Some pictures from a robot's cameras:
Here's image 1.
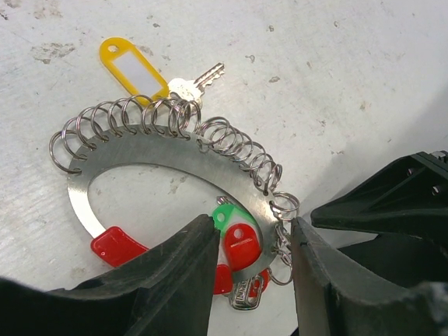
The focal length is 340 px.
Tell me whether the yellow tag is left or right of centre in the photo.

Left.

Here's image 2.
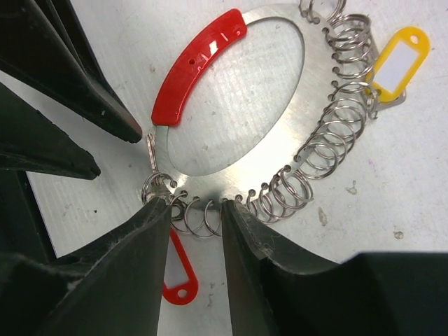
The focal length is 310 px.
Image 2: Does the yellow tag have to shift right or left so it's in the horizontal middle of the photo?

Left.

